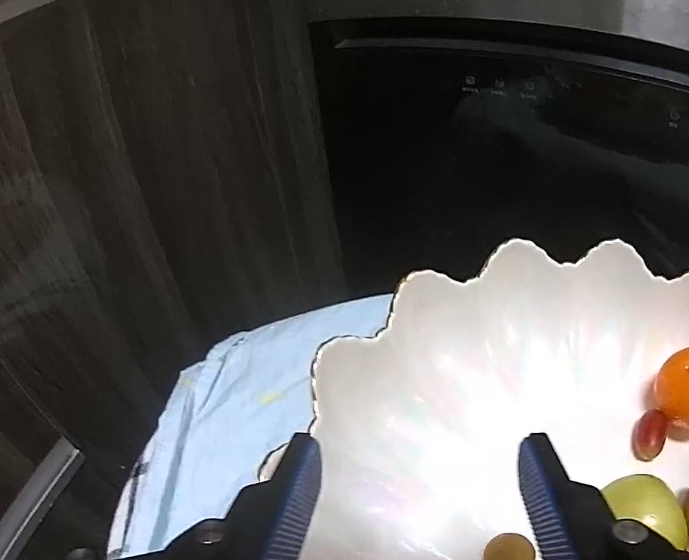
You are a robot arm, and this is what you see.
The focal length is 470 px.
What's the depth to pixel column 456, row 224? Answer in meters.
0.501 meters or so.

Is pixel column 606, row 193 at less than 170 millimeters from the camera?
Nope.

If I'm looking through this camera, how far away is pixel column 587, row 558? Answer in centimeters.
Somewhere near 5.9 centimeters.

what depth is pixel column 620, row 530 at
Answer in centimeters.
Around 6.2 centimeters.

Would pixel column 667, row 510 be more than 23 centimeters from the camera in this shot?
Nope.

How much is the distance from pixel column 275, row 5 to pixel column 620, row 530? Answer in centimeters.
About 51.9 centimeters.

